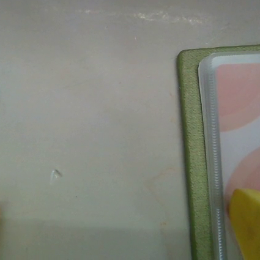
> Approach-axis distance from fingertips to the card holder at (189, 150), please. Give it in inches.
0.7
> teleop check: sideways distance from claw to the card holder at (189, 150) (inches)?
right by 1.3
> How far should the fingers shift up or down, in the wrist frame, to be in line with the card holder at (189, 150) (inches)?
up by 0.4
